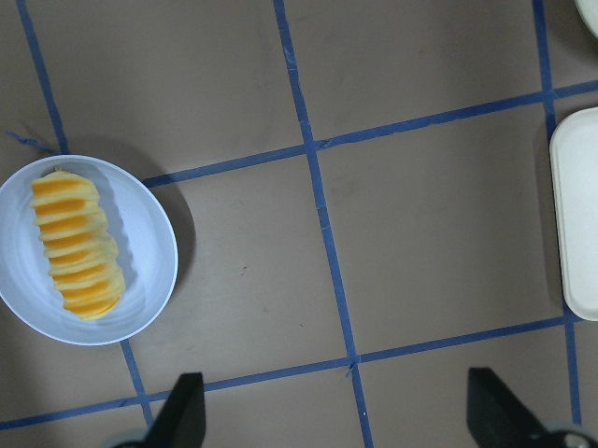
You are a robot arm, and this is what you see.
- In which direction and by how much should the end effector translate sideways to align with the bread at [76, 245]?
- left 9.1 in
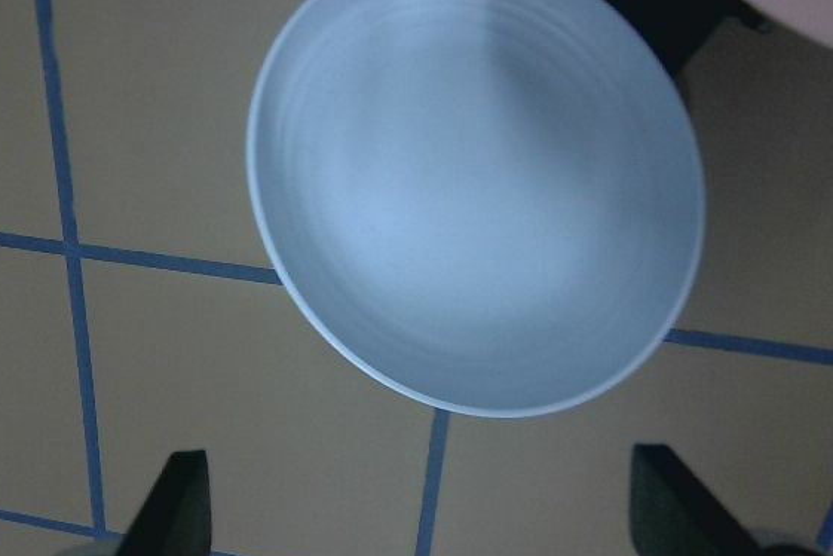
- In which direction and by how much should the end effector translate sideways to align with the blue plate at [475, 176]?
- right 1.7 in
